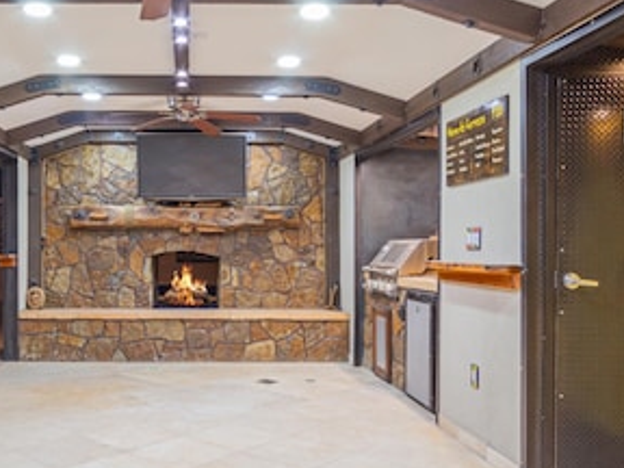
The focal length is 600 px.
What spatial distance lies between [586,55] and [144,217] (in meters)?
4.95

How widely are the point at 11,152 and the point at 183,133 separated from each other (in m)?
2.01

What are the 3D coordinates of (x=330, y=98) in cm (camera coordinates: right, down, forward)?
(11, -116, 537)

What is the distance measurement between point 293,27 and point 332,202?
3.90m

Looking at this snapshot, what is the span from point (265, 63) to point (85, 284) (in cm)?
396

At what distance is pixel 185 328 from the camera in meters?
6.78

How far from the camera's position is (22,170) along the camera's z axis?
6826 millimetres

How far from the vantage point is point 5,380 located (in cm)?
546

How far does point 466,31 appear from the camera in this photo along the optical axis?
3995 mm

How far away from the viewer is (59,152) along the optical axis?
281 inches

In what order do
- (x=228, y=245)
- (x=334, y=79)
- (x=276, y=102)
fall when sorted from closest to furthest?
(x=334, y=79)
(x=276, y=102)
(x=228, y=245)

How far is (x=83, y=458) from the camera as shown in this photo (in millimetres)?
3510

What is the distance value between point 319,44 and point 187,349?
153 inches

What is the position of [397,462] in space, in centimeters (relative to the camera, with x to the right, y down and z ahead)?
(49, 141, 387)

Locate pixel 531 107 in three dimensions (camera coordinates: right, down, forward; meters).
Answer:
(1.18, -0.71, 3.76)

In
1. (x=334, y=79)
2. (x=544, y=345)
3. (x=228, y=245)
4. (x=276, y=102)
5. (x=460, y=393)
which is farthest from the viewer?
(x=228, y=245)

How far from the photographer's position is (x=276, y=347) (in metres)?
7.01

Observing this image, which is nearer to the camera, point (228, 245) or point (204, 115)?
point (204, 115)

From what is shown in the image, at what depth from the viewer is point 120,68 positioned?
473cm

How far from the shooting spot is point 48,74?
471cm

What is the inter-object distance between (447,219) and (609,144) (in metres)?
1.26

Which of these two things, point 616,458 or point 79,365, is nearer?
point 616,458

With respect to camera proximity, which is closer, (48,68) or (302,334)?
(48,68)
